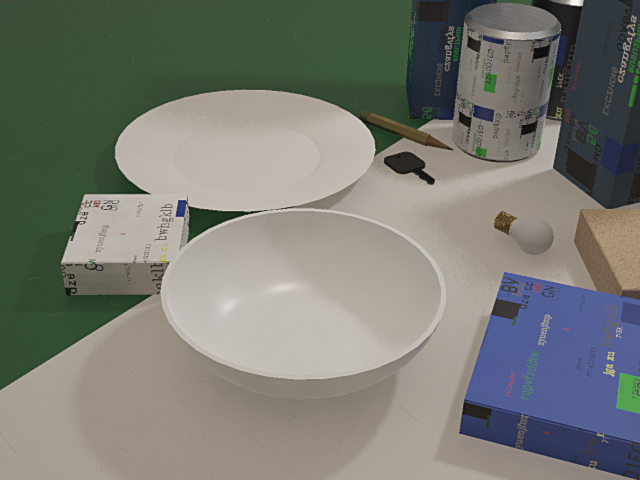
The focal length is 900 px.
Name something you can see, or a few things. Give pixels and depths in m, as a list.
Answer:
- plate (245,150): 0.734 m
- box (124,243): 0.580 m

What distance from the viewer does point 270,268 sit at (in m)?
0.58

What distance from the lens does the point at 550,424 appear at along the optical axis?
458 millimetres

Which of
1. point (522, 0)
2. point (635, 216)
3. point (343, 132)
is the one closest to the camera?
point (635, 216)

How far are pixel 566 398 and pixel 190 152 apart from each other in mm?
380

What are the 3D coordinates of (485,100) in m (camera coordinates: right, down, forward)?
(0.129, -0.109, 0.705)

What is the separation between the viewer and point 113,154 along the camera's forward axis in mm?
735

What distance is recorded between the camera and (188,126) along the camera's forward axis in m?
0.76

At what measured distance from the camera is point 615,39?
0.63 meters

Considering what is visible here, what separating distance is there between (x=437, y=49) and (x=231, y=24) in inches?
12.13

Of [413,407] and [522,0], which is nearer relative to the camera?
[413,407]

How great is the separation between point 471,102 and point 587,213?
0.15 meters

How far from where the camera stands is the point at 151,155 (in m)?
0.71

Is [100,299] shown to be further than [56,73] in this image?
No

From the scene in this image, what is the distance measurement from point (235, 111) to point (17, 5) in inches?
15.47

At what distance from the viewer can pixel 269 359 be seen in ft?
1.71

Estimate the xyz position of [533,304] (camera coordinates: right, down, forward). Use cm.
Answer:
(12.7, 3.8, 53.8)

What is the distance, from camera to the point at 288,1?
1053 mm
